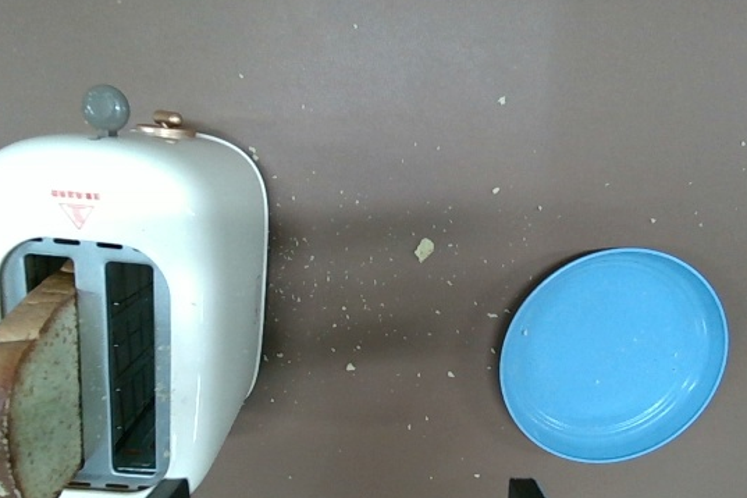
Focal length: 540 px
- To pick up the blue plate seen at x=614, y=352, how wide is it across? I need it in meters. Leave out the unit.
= 0.199
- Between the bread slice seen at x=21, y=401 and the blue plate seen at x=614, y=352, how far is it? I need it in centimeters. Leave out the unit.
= 43.6
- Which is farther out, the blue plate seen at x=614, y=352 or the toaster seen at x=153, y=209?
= blue plate
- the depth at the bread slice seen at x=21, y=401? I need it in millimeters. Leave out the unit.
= 242
